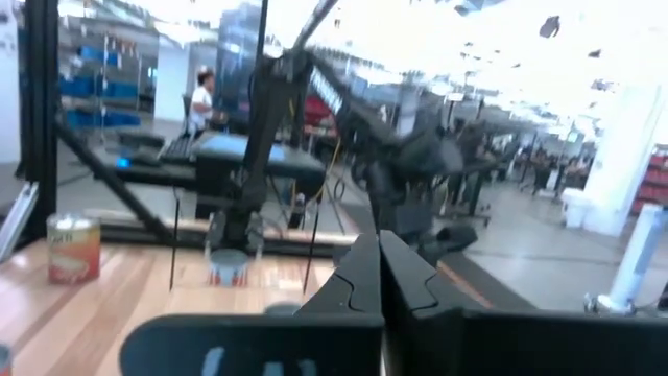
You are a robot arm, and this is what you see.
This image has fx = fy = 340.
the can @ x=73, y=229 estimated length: 4 in
